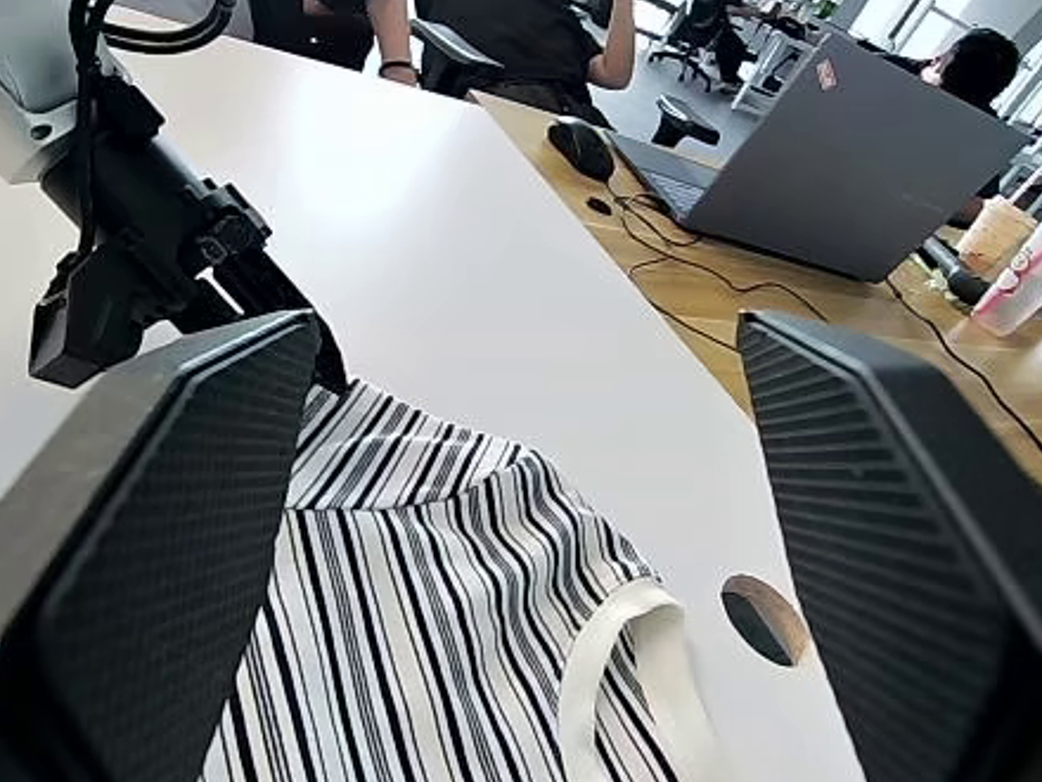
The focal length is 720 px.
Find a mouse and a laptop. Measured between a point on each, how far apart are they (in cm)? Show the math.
Mouse: at (576, 138), depth ≈ 81.6 cm
Laptop: at (860, 162), depth ≈ 77.5 cm
Offset in the image plane ≈ 30.6 cm
Depth offset = 81.6 − 77.5 = 4.1 cm
Total distance = √(offset in the image plane² + depth offset²) = √(30.6² + 4.1²) = 30.9 cm
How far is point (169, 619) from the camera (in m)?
0.066
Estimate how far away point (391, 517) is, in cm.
30.5
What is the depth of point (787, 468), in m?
0.088
